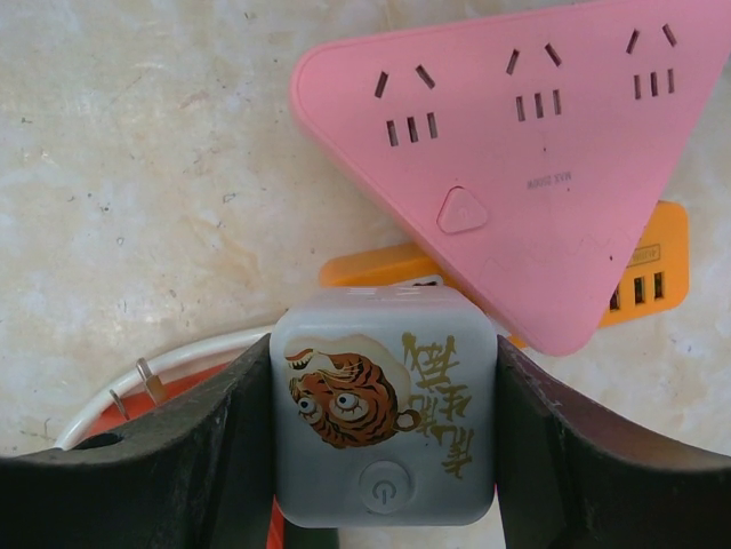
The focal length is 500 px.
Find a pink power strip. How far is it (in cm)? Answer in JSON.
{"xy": [504, 122], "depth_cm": 15.8}
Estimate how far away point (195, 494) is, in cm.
7.9
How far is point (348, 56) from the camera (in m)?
0.145
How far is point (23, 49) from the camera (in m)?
0.174
